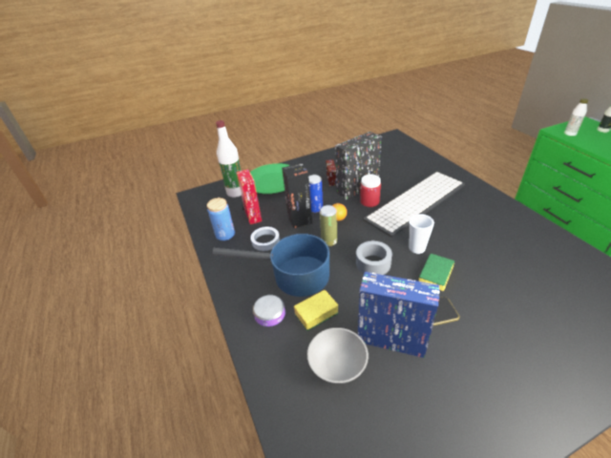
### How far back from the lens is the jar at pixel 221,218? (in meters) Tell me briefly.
The jar at pixel 221,218 has a depth from the camera of 1.20 metres.

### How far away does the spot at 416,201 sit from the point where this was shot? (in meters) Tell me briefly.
The spot at 416,201 lies at roughly 1.33 metres from the camera.

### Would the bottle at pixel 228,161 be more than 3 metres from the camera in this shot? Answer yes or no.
no

